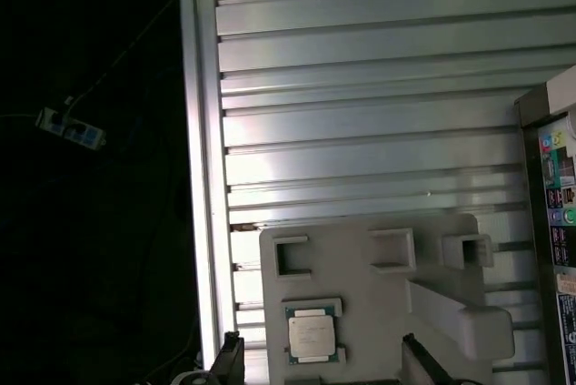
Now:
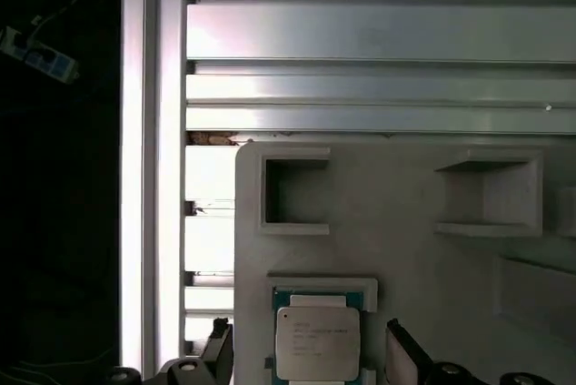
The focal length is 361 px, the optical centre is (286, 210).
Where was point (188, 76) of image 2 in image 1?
[228, 194]
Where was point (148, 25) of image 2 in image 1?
[204, 167]
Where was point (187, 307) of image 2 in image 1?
[238, 322]
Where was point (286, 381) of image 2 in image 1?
[297, 358]
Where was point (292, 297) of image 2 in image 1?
[295, 311]
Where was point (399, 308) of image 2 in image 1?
[355, 312]
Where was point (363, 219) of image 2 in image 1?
[331, 266]
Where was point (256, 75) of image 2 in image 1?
[266, 191]
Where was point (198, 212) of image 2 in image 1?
[239, 268]
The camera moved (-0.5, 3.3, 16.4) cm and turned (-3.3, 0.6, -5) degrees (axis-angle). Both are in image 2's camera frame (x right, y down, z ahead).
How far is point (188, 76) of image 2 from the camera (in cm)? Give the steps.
Same point in image 1: (228, 194)
Lens distortion: small
With the camera's turn undone = (228, 194) rotated by (3.3, -0.6, 5) degrees = (226, 168)
Shift in y = 168 - 76 = 92 px
Pixels from centre = 168 - 210 = -42 px
Depth = (focal length · move down - pixels from centre · move ahead) / shift = (361 · 3.3 - (-42) · 16.4) / 92 = (1191.3 - (-688.8)) / 92 = 1880.1 / 92 = 20.4 cm
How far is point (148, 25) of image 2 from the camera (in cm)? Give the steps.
Same point in image 1: (204, 167)
Lens distortion: small
With the camera's turn undone = (204, 167) rotated by (3.3, -0.6, 5) degrees = (204, 138)
Shift in y = 138 - 25 = 113 px
Pixels from centre = 138 - 210 = -72 px
Depth = (focal length · move down - pixels from centre · move ahead) / shift = (361 · 3.3 - (-72) · 16.4) / 113 = (1191.3 - (-1180.8)) / 113 = 2372.1 / 113 = 21.0 cm
